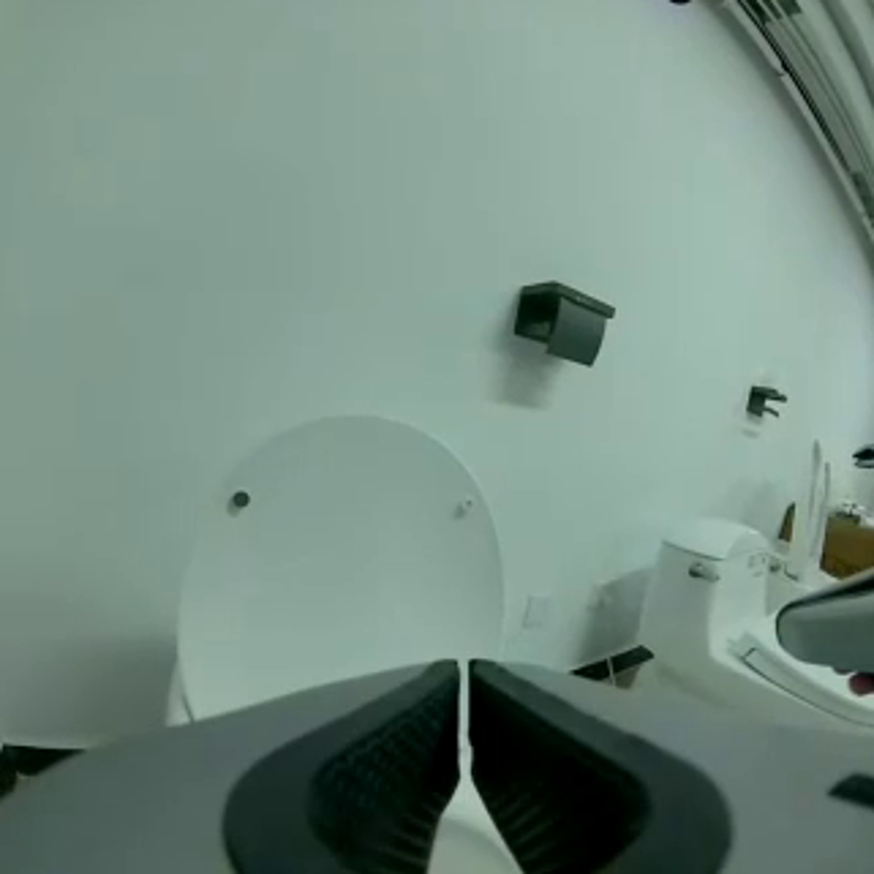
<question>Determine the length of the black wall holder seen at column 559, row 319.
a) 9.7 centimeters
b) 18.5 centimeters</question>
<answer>b</answer>
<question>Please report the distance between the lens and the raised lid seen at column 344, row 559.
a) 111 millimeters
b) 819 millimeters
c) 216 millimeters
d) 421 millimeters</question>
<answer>d</answer>
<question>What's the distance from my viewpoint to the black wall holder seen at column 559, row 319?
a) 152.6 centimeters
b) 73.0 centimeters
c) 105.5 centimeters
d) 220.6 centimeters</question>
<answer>b</answer>
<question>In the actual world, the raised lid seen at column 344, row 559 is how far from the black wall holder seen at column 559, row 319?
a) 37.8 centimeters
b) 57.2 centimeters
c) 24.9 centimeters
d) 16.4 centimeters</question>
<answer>b</answer>
